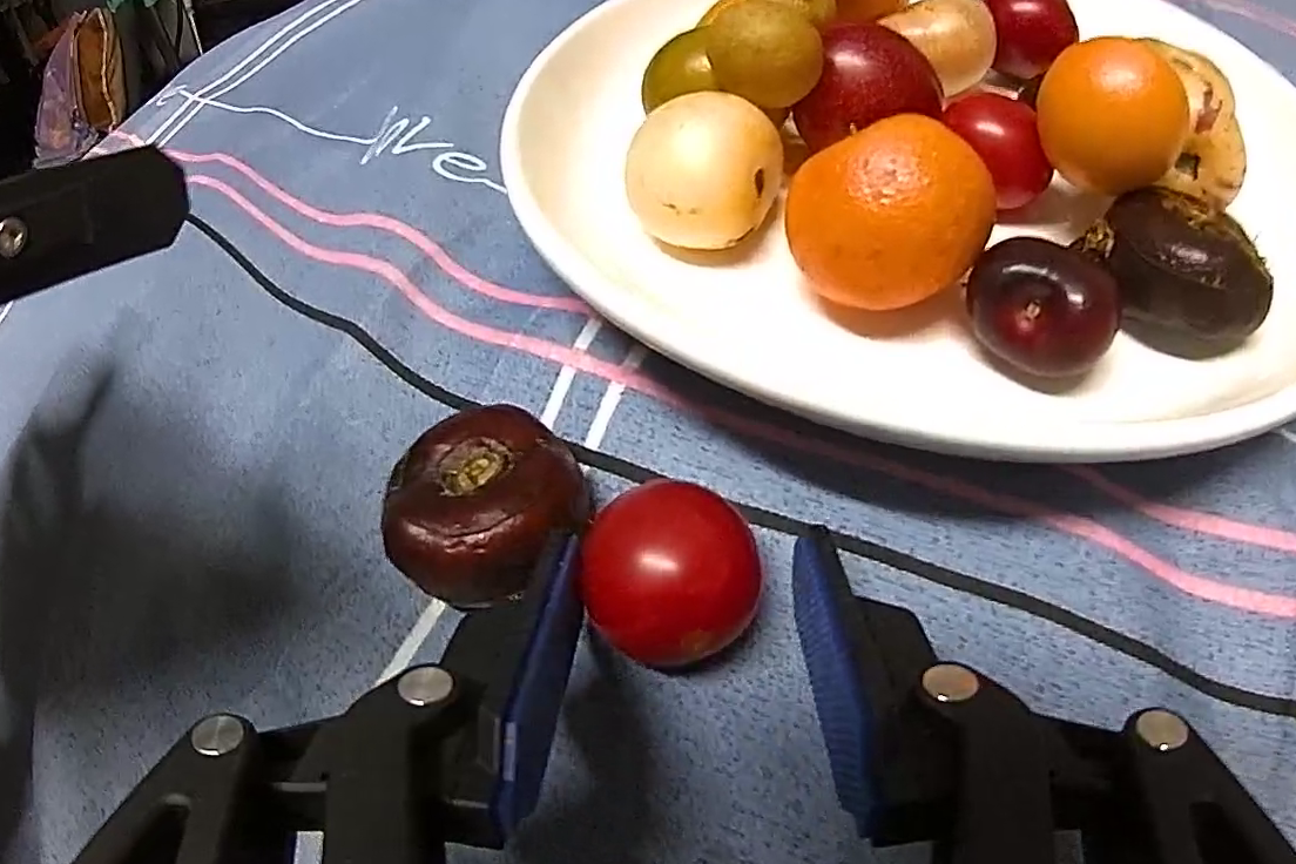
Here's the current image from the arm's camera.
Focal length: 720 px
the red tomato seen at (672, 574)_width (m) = 0.029
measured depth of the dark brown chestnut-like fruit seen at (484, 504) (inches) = 4.8
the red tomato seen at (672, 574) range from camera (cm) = 10.6
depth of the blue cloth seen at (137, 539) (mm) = 141
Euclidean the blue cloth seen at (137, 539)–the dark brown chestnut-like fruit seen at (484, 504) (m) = 0.108
